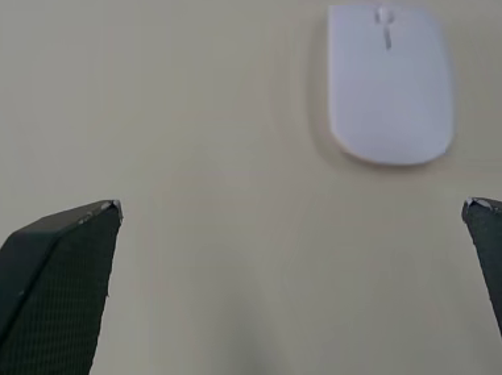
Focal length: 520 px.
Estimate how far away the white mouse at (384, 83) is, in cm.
24.5
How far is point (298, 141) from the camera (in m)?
0.240
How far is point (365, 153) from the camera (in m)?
0.230
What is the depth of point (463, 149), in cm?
22.7
